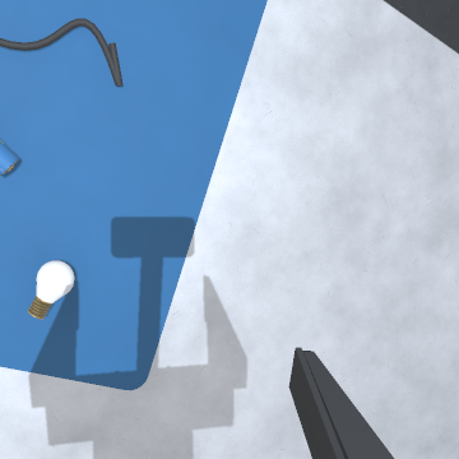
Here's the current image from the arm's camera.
- Can you see if the bulb at <51, 287> is left of the fingertips?
- yes
- Lateral shift needed to align the end effector with the surface at <400, 147>?
- Looks like 23.1 centimeters to the right.
- Give the distance from the end effector fingertips to the surface at <128, 437>.
- About 31.5 centimeters from the surface at <128, 437>.
- What is the depth gap between the gripper fingertips and the bulb at <51, 287>, along the approach direction only?
- That'd be 18.9 centimeters.
- What's the remaining forward stroke to the surface at <400, 147>?
- It's 31.1 centimeters.
